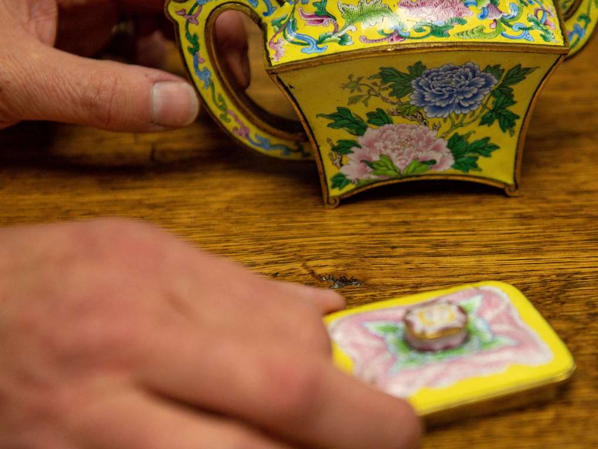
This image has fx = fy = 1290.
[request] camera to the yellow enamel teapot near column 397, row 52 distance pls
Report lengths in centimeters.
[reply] 40.1 cm.
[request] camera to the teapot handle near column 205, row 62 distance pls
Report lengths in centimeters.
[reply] 42.6 cm.
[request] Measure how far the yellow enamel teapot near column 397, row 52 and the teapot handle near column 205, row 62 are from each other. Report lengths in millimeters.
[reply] 68 mm.
